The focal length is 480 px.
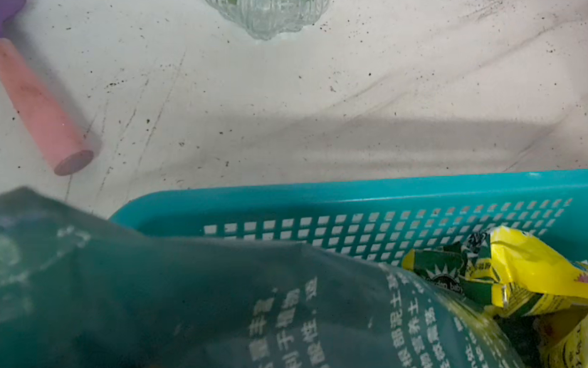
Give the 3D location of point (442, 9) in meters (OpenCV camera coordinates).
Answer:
(0.159, -0.176, 0.482)

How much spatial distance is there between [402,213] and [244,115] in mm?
173

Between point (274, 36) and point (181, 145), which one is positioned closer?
point (181, 145)

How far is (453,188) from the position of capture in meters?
0.291

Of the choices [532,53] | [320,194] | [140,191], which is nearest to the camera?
[320,194]

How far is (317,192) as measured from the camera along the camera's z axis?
0.284m

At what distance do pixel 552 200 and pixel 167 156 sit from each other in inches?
11.36

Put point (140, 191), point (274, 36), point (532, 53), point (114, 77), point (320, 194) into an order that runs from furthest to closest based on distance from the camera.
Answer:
point (532, 53), point (274, 36), point (114, 77), point (140, 191), point (320, 194)

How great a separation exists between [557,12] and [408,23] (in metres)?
0.200

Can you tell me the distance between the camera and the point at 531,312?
12.01 inches

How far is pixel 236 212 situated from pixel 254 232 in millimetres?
22

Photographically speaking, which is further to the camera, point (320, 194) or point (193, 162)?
point (193, 162)

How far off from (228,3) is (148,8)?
0.239 ft

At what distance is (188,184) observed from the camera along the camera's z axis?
39.2 cm

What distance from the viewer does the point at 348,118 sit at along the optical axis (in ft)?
1.393

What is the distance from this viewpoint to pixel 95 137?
398 mm

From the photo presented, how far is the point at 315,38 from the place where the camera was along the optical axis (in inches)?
17.69

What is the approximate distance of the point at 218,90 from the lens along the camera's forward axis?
42.1 centimetres

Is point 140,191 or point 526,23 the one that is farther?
point 526,23

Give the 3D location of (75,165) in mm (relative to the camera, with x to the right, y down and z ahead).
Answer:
(-146, -15, 378)

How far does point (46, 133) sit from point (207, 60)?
127 millimetres

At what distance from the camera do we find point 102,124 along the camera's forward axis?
15.83 inches

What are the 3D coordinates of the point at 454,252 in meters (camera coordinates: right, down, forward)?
(0.112, 0.045, 0.325)
